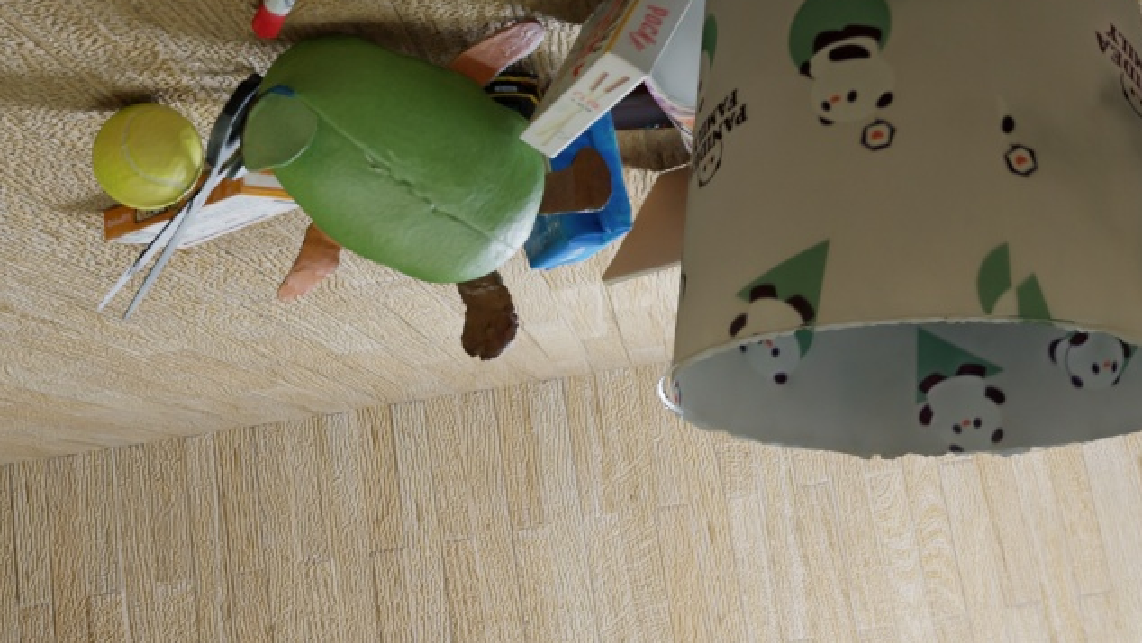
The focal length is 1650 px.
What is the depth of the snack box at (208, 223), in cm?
123.8
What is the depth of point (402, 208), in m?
0.931
